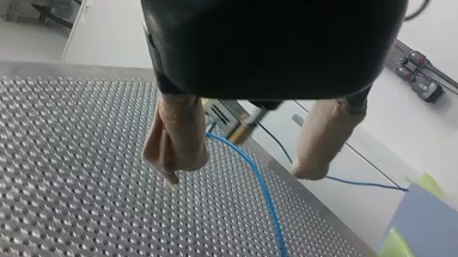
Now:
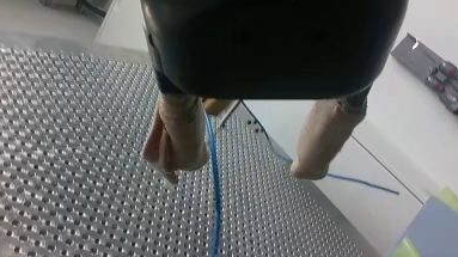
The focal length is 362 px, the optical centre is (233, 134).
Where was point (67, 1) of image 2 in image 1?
[30, 14]
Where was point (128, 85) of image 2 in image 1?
[110, 104]
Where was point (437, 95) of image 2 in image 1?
[408, 84]
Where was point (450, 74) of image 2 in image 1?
[419, 63]
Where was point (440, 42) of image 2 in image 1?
[407, 33]
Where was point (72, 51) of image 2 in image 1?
[49, 76]
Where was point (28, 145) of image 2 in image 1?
[17, 181]
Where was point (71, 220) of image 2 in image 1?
[71, 254]
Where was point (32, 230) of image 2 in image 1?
out of view
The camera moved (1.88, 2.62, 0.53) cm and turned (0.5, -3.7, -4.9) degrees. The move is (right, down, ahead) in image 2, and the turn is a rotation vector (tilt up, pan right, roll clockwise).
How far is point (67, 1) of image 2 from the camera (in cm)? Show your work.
In image 1: (30, 14)
Lens distortion: small
With the camera's turn undone = (30, 14) rotated by (-0.5, 3.7, 4.9) degrees = (71, 6)
Disparity in y = 6 - 1 = 5 px, too small to triangulate
Depth: about 229.0 cm
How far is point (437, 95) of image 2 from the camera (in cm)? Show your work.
In image 1: (408, 84)
Lens distortion: small
With the camera's turn undone = (408, 84) rotated by (-0.5, 3.7, 4.9) degrees = (441, 102)
Disparity in y = 102 - 95 = 7 px, too small to triangulate
Depth: about 126.3 cm
